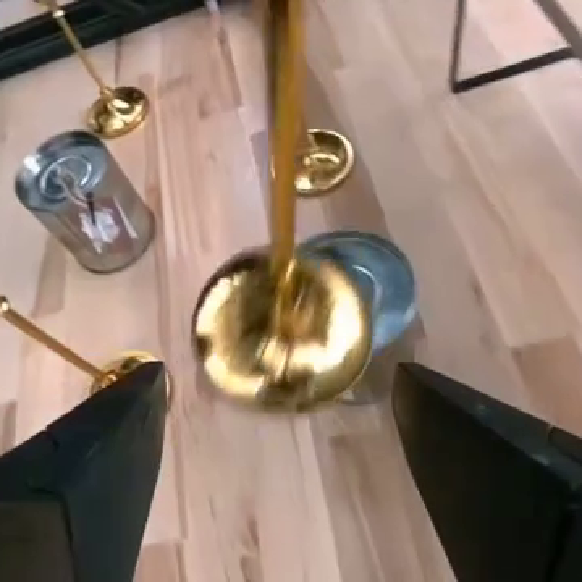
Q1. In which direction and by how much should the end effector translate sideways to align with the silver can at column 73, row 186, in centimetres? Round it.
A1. left 13

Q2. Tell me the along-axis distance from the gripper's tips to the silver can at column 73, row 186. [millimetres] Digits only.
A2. 282

